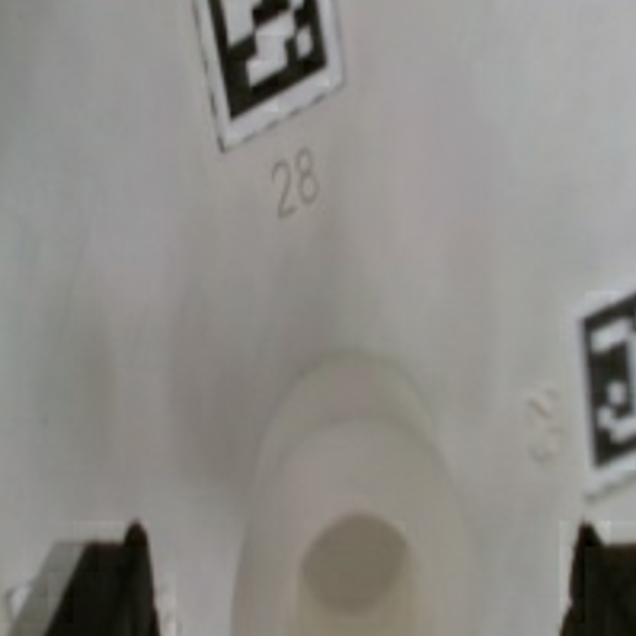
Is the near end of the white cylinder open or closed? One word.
Open

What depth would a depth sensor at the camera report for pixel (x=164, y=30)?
9.5 cm.

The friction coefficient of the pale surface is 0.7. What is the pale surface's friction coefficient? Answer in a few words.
0.7

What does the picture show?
A blurry close-up of a white cylindrical part with a round hollow in its end, against a pale surface with black-and-white square markers, with dark gripper fingertips at the lower edges.

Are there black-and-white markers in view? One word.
Yes

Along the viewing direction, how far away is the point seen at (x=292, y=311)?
10.1 cm.

